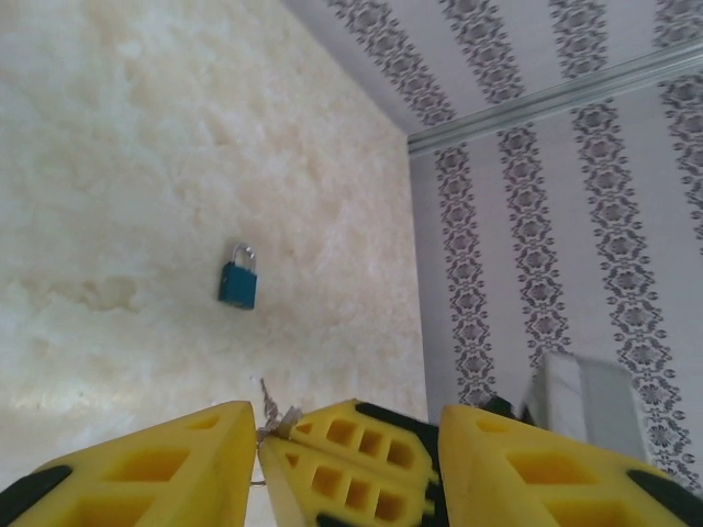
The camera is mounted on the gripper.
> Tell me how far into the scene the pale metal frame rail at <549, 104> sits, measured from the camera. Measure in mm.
809 mm
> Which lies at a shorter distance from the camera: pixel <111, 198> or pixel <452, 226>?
pixel <111, 198>
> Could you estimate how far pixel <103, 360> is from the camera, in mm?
294 mm
